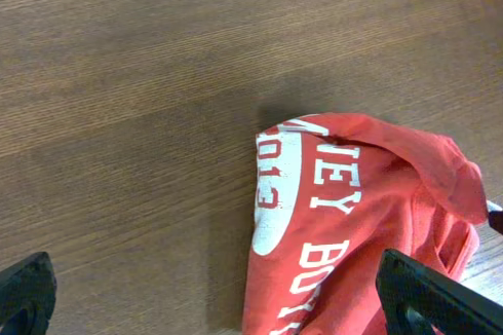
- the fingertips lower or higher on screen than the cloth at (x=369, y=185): lower
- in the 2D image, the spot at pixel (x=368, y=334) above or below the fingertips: below
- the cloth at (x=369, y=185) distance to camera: 11 in
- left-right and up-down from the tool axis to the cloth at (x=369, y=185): right 5 in; down 3 in
